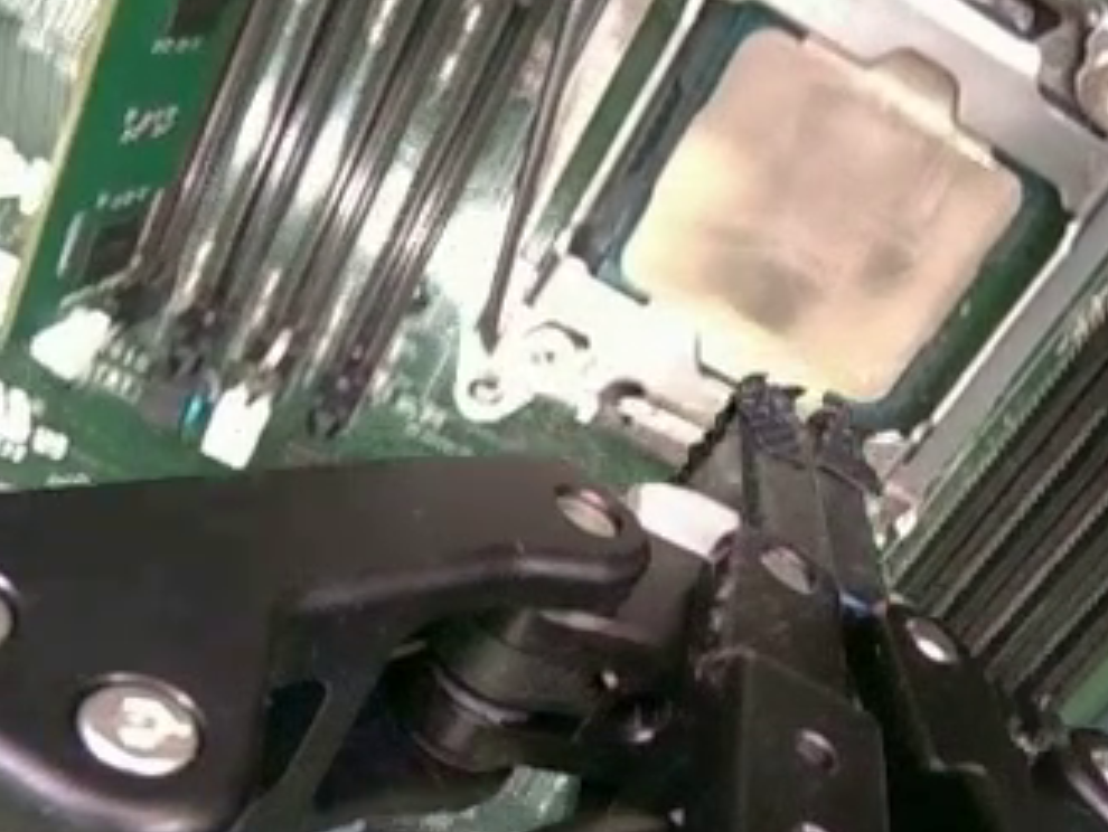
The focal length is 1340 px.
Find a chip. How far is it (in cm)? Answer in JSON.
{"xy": [827, 213], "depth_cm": 17.5}
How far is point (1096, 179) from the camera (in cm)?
17.4
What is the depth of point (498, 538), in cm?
10.4
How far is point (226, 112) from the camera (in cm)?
17.3
